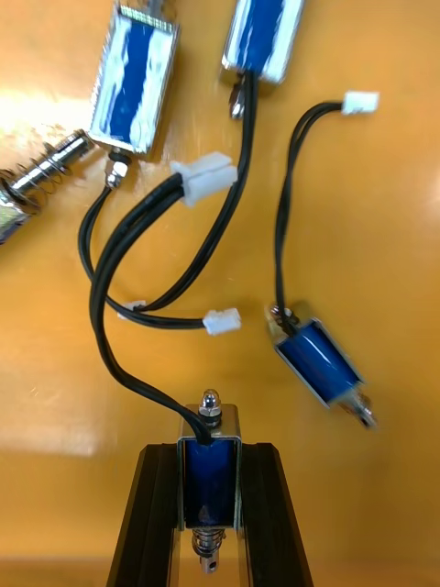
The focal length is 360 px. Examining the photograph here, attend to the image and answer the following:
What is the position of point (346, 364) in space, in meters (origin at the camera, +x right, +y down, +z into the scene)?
(0.041, 0.024, 0.107)

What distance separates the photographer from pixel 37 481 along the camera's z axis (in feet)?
0.424

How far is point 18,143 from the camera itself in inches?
3.80

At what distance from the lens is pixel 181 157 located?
10.1 centimetres

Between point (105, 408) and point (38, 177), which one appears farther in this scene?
point (105, 408)

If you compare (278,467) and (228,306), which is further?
(228,306)

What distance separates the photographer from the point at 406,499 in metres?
0.145

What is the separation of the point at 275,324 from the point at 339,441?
0.057m

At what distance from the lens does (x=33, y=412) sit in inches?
4.76

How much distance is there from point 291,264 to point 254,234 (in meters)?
0.015

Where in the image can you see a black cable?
[110,275]

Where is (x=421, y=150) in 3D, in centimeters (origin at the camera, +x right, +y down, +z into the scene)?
(6.2, -3.9, 10.5)

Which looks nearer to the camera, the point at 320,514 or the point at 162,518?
the point at 162,518

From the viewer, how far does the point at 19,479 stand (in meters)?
0.128

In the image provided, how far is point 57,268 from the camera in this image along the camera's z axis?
0.351ft

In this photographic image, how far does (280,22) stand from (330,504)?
16.4 centimetres

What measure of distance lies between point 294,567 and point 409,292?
8.7 centimetres

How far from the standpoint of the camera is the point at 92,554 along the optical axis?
14.1cm
